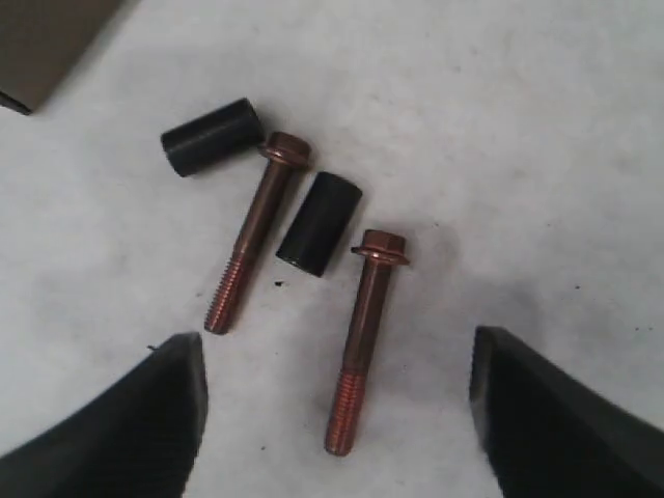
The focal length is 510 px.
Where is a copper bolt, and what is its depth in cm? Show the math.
Location: (286, 150)
Edges: (228, 331), (291, 135)
Apparent size = √((291 - 228)² + (331 - 135)²) = 206 px
Actual size ≈ 7.0 cm
Distance = focal length · actual size / apparent size = 510 · 7.0 / 206 = 17.3 cm
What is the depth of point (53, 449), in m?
0.073
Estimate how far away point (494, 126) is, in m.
0.178
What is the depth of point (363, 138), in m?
0.182
